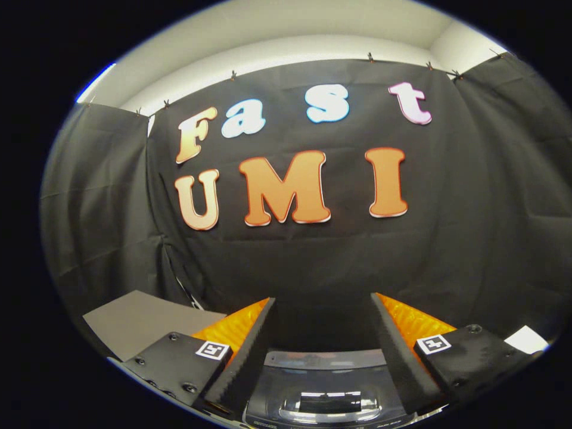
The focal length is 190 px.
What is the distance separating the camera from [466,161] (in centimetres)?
57.2

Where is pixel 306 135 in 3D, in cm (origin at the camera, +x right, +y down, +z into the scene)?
(7.3, -37.9, 73.8)

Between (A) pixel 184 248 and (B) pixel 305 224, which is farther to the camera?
(A) pixel 184 248

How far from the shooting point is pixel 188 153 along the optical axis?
863 millimetres

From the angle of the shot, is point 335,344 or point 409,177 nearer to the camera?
point 409,177

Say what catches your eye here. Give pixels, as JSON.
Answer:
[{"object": "grey board", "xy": [140, 322]}, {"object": "white slip", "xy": [527, 339]}, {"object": "washing machine lid", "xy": [325, 387]}]

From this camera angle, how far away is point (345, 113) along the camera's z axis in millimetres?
693

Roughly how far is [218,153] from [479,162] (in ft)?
4.305

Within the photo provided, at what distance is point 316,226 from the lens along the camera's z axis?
766 millimetres

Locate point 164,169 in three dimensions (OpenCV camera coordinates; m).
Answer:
(-0.719, -0.292, 0.912)

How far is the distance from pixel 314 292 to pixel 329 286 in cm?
8.1

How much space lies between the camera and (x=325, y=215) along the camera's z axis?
2.464ft

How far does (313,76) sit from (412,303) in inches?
55.64

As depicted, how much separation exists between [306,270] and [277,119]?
0.777 meters

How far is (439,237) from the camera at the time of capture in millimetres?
643

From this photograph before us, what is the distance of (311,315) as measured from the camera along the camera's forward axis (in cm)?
82.4

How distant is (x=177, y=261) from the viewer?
0.971m
